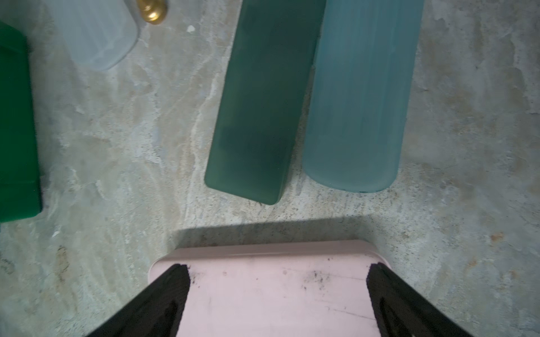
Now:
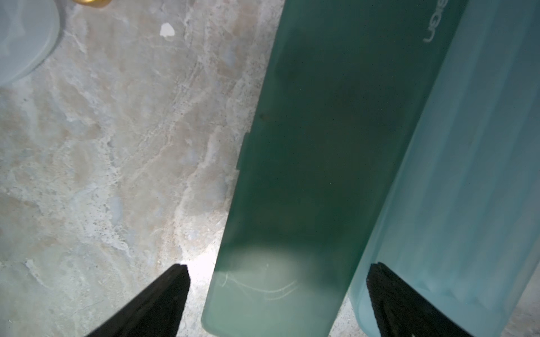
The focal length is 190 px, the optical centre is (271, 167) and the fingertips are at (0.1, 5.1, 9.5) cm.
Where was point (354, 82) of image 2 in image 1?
[282, 26]
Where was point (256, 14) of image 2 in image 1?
[235, 12]
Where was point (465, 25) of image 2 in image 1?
out of view
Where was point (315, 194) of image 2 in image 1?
[268, 88]
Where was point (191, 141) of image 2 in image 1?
[202, 84]
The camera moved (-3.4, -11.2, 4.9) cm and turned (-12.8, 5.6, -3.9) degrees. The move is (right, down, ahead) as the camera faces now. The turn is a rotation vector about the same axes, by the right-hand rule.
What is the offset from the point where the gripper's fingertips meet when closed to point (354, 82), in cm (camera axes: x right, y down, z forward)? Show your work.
Same point in image 1: (282, 26)
Lens distortion: small, but non-square pixels can throw off triangulation
Depth by eye ≈ 8.7 cm
Right of the camera ≈ 3.8 cm
Down from the camera ≈ -3.6 cm
From the fingertips = (right, down, depth) − fingertips = (3.8, -3.6, 8.7) − (0.1, 5.1, 9.5) = (3.7, -8.7, -0.8) cm
Would the fingertips close on that exact spot? no
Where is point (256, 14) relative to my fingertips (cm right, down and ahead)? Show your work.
Same point in image 1: (235, 12)
Lens distortion: small, but non-square pixels can throw off triangulation
Depth by eye ≈ 10.4 cm
Right of the camera ≈ -0.9 cm
Down from the camera ≈ -7.8 cm
From the fingertips = (right, down, depth) − fingertips = (-0.9, -7.8, 10.4) − (0.1, 5.1, 9.5) = (-1.0, -12.9, 0.9) cm
Would the fingertips close on that exact spot? no
